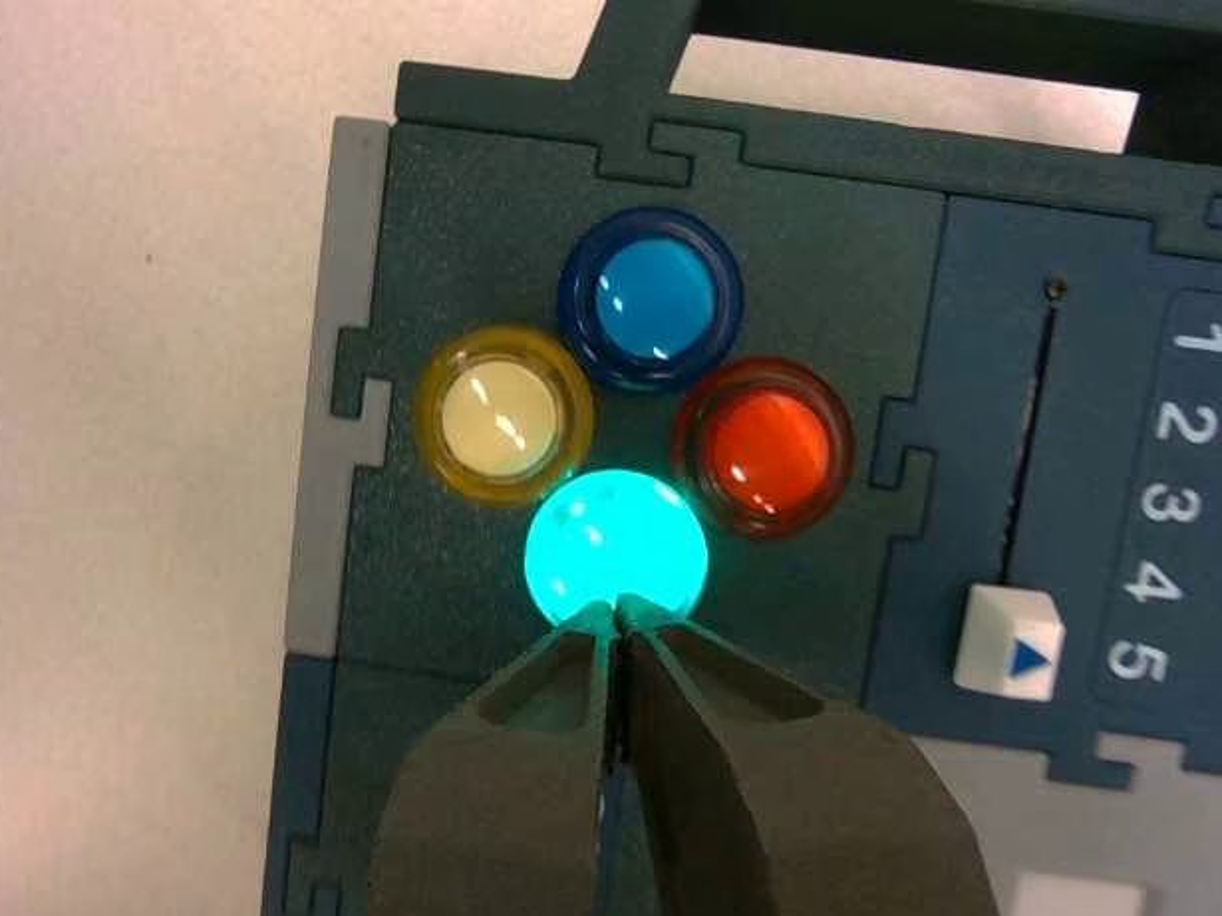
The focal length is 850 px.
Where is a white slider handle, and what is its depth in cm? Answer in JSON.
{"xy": [1008, 640], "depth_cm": 14.4}
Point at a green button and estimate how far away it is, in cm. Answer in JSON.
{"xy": [616, 549], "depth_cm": 14.8}
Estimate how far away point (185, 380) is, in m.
0.244
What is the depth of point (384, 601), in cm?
15.9
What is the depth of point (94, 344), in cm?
24.4
